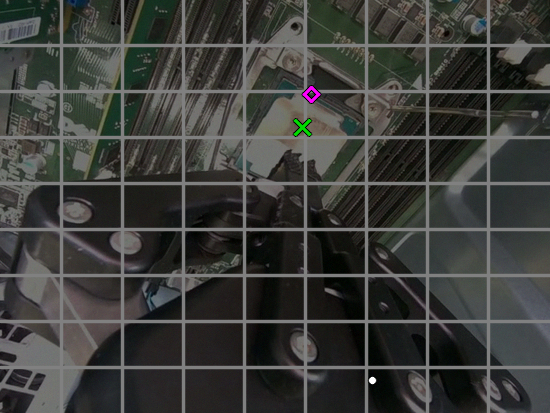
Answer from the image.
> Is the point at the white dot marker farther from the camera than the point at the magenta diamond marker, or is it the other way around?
It's the point at the magenta diamond marker.
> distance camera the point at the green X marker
7 inches from the camera.
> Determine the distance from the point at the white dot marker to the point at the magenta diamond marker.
It's about 5 inches.
